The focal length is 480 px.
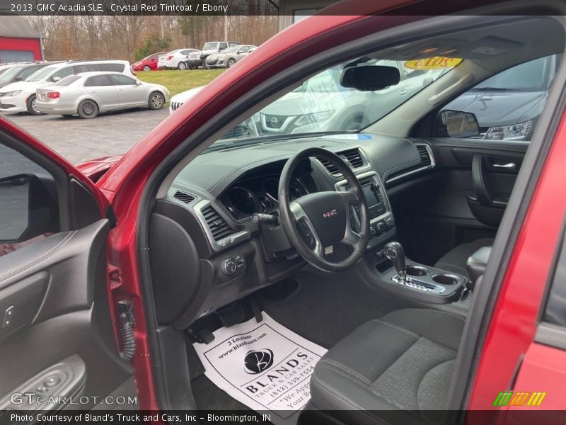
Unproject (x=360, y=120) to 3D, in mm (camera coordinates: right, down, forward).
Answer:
(541, -645, 3326)

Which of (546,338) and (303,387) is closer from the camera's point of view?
(546,338)

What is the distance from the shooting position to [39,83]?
14641 millimetres

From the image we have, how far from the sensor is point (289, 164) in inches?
79.1

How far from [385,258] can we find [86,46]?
25027 mm

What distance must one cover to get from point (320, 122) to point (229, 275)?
157 centimetres

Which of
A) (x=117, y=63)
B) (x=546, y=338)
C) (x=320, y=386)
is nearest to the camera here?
(x=546, y=338)

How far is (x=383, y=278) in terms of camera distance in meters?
2.69

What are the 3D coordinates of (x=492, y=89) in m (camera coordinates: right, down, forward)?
(1.35, -0.79, 3.06)

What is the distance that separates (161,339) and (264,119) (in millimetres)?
1566

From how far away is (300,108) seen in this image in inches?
127

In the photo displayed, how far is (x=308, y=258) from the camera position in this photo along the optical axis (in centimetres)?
197

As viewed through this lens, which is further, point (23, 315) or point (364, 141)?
point (364, 141)

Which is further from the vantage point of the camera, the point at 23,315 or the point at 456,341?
the point at 456,341

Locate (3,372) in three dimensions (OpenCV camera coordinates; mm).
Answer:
(-731, 420, 1247)

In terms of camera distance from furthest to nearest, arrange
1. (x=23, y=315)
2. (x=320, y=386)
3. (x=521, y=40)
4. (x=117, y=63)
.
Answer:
(x=117, y=63) → (x=521, y=40) → (x=320, y=386) → (x=23, y=315)

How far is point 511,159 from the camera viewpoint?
2936 mm

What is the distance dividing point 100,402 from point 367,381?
2.90 ft

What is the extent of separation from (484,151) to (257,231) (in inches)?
68.7

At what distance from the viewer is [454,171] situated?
325cm

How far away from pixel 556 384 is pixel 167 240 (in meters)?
1.38

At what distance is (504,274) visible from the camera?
903 millimetres

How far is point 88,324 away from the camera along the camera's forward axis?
1.44 metres
